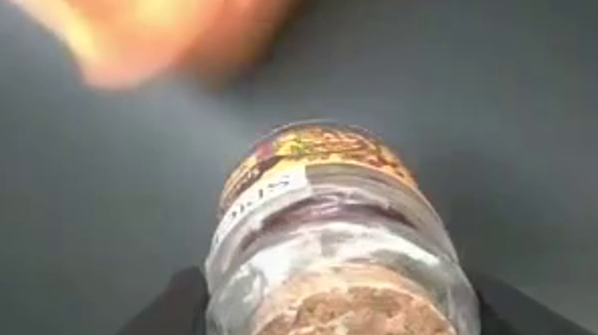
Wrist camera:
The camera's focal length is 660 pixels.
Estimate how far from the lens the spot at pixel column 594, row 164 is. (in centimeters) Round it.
24 cm
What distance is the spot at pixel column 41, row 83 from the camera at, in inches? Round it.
12 in
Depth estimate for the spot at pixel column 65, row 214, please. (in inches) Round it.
12 in
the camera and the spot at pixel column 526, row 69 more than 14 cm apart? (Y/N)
Y
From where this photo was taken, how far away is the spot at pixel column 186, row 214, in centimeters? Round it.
28 cm
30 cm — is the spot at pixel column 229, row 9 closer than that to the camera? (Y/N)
Y
